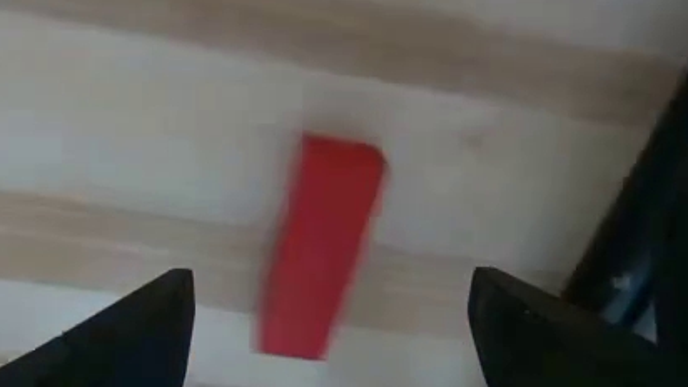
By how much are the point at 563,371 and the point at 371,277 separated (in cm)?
11.7

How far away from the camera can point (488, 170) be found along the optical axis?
17.7 centimetres

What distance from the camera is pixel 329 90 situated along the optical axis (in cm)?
15.8

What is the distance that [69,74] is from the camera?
0.477 feet

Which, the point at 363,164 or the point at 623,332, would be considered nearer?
the point at 623,332

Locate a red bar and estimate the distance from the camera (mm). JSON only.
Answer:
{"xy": [321, 246], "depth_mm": 172}

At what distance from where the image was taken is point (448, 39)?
155mm

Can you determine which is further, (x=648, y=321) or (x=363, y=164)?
(x=648, y=321)

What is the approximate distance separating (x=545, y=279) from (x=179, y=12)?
0.153 m

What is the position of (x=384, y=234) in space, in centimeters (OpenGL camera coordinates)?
(1.3, -1.4, -18.5)

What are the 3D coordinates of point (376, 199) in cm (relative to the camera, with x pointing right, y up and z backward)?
(1.0, -0.2, -16.9)

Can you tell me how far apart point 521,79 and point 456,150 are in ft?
0.090

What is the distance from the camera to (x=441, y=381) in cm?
22.3

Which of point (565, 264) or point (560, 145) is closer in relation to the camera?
point (560, 145)

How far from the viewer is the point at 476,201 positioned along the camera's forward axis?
18.2 cm

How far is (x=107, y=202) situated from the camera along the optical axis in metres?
0.166

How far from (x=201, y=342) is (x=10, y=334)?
2.81 inches

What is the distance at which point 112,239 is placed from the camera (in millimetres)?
173
